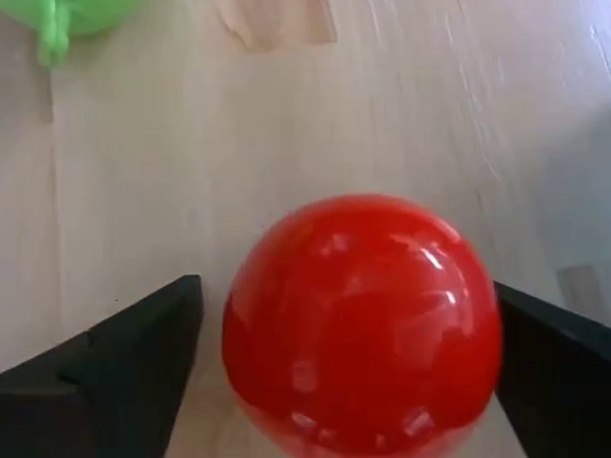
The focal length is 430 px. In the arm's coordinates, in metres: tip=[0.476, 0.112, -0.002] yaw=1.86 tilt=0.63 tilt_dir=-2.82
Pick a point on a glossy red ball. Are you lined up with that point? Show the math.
Glossy red ball: at (361, 319)
Where the gripper would land, going straight down: (344, 294)
Error right in the image ≈ -0.001 m
Error up in the image ≈ -0.009 m
Image right, in the arm's axes = (cos(yaw), sin(yaw)) = (cos(1.86), sin(1.86)) = (-0.285, 0.958)
Image up, in the arm's axes = (-sin(yaw), cos(yaw)) = (-0.958, -0.285)
Move = error right × image right + error up × image up = -0.001 × (-0.285, 0.958) + (-0.009) × (-0.958, -0.285) = (0.009, 0.002) m
Target = tip + move = (0.476, 0.112) + (0.009, 0.002) = (0.485, 0.114) m
Length of the move = √(0.009² + 0.002²) = 0.009 m
Lined up (within 0.02 m)? 0.009 < 0.02, so yes
